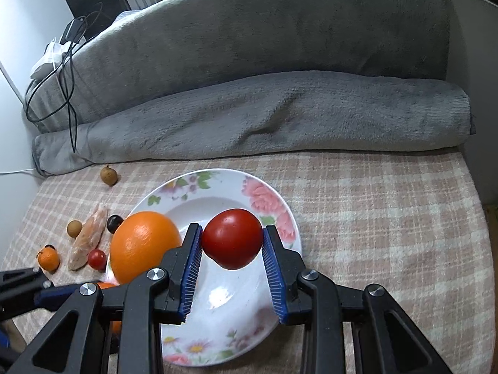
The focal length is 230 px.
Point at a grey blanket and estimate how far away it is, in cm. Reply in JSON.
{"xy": [288, 111], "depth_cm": 23.1}
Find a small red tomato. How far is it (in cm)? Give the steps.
Pixel: (233, 236)
Opposite edges: (214, 261), (252, 214)
Size in pixels = √((252 - 214)² + (261 - 214)²) = 60 px
Real size ≈ 3.1 cm
Depth = focal length · real size / size in pixels = 230 · 3.1 / 60 = 11.9 cm
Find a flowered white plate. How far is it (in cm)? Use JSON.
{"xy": [233, 316], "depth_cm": 14.5}
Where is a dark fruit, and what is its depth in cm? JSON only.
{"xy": [114, 221], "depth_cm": 24.8}
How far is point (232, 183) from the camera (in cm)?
21.3
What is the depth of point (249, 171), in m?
0.255
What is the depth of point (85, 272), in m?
0.228
